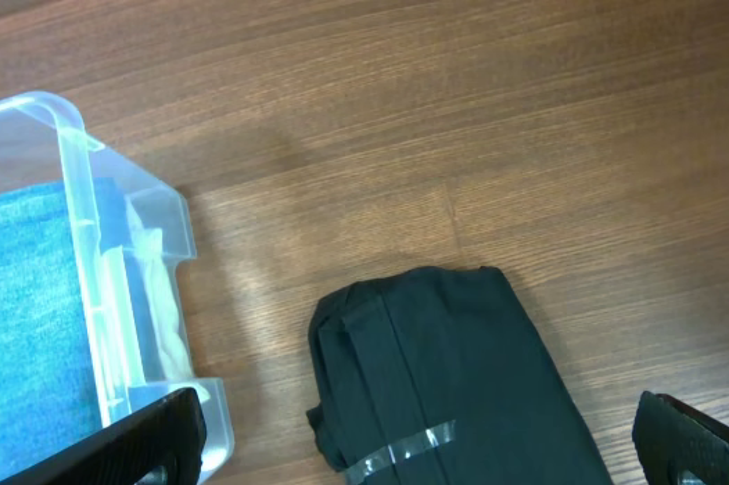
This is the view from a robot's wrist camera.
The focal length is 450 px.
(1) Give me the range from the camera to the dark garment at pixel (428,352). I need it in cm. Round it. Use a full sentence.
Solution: The z-distance from the camera to the dark garment at pixel (428,352) is 31 centimeters.
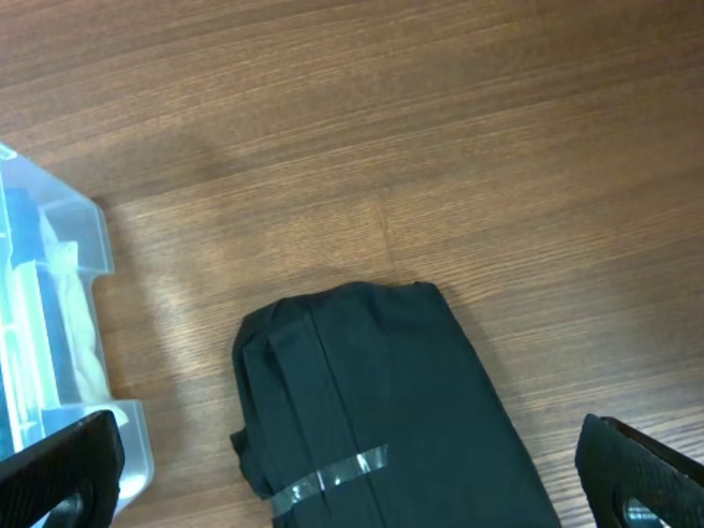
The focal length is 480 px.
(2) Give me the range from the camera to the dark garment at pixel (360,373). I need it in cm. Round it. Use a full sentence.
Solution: The z-distance from the camera to the dark garment at pixel (360,373) is 31 centimeters.
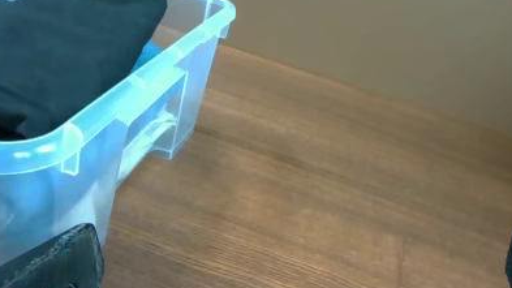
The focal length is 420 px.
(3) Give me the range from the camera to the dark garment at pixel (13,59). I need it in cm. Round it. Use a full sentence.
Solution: The z-distance from the camera to the dark garment at pixel (13,59) is 23 centimeters.
